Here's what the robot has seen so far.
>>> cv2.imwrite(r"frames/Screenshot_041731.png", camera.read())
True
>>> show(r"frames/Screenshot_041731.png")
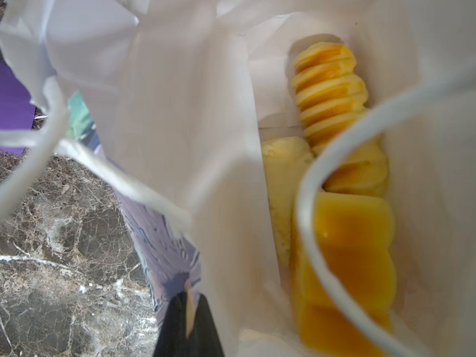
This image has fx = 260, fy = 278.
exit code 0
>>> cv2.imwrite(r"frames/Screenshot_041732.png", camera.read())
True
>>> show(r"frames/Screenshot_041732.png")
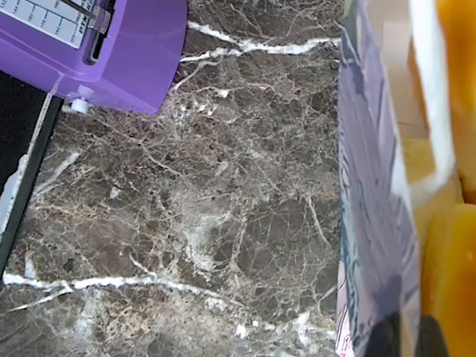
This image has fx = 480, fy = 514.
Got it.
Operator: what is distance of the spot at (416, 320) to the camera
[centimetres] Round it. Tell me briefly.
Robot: About 9cm.
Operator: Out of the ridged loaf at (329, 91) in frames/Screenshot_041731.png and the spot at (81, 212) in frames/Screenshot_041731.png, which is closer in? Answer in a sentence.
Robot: It's the ridged loaf at (329, 91) in frames/Screenshot_041731.png.
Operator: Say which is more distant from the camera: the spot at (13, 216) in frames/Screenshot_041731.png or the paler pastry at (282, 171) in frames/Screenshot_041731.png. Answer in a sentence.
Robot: The spot at (13, 216) in frames/Screenshot_041731.png is the farther one.
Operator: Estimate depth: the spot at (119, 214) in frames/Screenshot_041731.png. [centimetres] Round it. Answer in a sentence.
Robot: I'd estimate 28cm.
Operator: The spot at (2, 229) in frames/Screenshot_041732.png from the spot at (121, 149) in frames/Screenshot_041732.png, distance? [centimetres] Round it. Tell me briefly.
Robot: ~15cm
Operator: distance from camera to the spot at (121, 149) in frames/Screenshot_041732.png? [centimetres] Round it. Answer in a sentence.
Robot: The depth is 43cm.
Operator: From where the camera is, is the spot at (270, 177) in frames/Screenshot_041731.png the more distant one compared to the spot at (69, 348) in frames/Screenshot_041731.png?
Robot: nope
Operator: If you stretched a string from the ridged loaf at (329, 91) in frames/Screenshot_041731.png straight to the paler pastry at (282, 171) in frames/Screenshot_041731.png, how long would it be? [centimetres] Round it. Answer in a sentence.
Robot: The distance is about 5cm.
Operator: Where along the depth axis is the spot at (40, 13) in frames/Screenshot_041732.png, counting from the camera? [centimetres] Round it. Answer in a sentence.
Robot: The depth is 33cm.
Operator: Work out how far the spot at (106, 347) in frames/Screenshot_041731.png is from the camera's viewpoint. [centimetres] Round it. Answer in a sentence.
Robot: Its depth is about 27cm.
